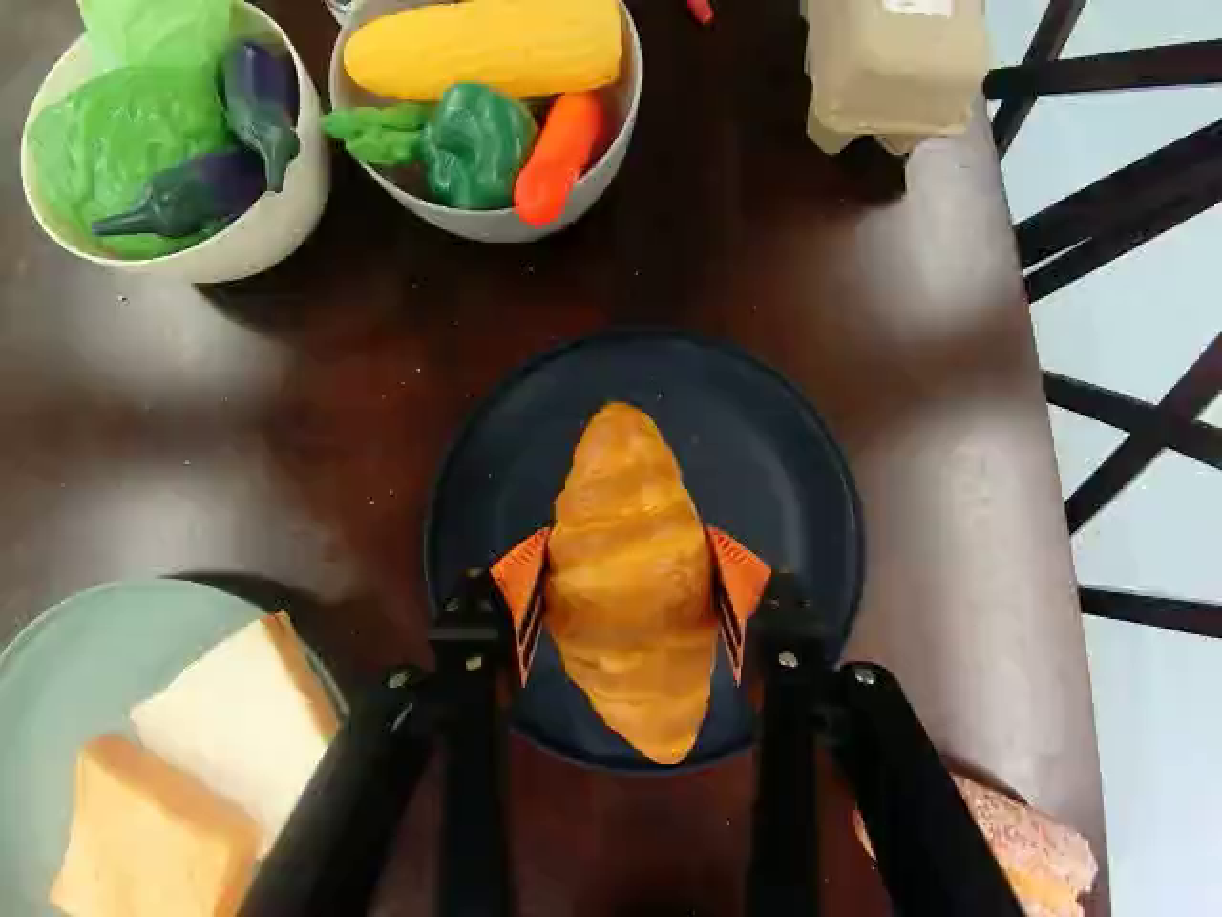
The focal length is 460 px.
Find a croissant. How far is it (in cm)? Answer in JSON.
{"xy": [631, 575], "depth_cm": 15.3}
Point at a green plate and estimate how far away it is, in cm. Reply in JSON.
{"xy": [115, 640], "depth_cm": 26.3}
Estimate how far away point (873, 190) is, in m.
0.303
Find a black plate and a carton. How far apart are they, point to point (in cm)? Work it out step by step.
Black plate: at (764, 459), depth ≈ 28.3 cm
Carton: at (896, 79), depth ≈ 24.7 cm
Gap in the image plane ≈ 22.1 cm
Depth gap = 28.3 - 24.7 = 3.6 cm
Straight-line distance = √(gap in the image plane² + depth gap²) = √(22.1² + 3.6²) = 22.4 cm
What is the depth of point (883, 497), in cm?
28.8
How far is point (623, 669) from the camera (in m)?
0.157
